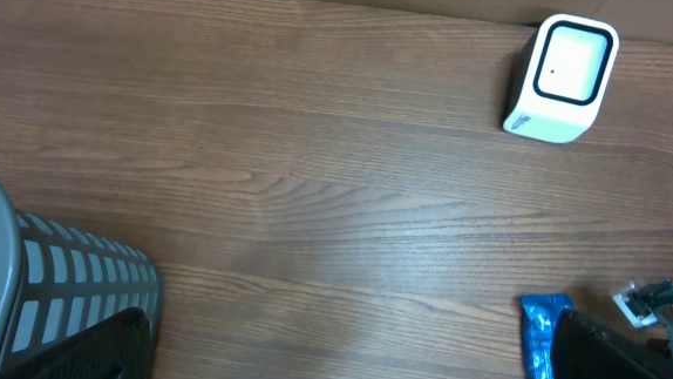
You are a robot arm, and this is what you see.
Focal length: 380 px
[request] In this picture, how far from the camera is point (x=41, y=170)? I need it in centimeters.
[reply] The camera is 48.5 centimeters from point (x=41, y=170).
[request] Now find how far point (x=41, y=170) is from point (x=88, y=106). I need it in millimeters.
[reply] approx 99 millimeters
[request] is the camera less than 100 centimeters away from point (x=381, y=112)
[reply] yes
